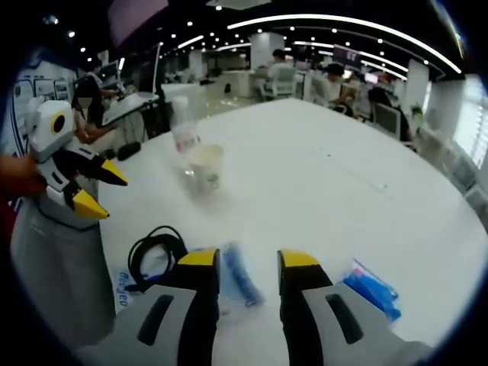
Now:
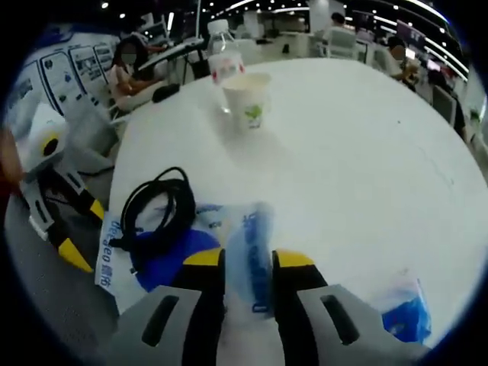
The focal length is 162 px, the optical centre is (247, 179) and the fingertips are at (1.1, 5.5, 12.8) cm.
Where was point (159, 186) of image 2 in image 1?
[152, 240]
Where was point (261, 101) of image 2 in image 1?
[218, 170]
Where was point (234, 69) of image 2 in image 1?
[193, 141]
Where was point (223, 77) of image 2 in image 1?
[186, 148]
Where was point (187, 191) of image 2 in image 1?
[180, 242]
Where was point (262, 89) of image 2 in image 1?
[219, 160]
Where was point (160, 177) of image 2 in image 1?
[151, 234]
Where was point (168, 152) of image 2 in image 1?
[147, 211]
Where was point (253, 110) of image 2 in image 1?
[213, 177]
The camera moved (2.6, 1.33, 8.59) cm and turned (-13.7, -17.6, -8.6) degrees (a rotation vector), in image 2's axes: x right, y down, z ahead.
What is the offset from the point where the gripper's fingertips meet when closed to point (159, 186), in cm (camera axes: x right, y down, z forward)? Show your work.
Same point in image 1: (152, 240)
Lens distortion: too large to triangulate
Depth by eye ≈ 18.8 cm
Right of the camera ≈ -11.3 cm
Down from the camera ≈ 0.8 cm
From the fingertips = (right, down, depth) - fingertips = (-11.3, 0.8, 18.8) - (1.1, 5.5, 12.8) = (-12.4, -4.7, 6.0) cm
Between the fingers? no
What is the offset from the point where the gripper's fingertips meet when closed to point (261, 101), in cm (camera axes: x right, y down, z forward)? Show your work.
Same point in image 1: (218, 170)
Lens distortion: too large to triangulate
Depth by eye ≈ 19.3 cm
Right of the camera ≈ 1.8 cm
Down from the camera ≈ -10.3 cm
From the fingertips = (right, down, depth) - fingertips = (1.8, -10.3, 19.3) - (1.1, 5.5, 12.8) = (0.7, -15.8, 6.5) cm
Between the fingers? no
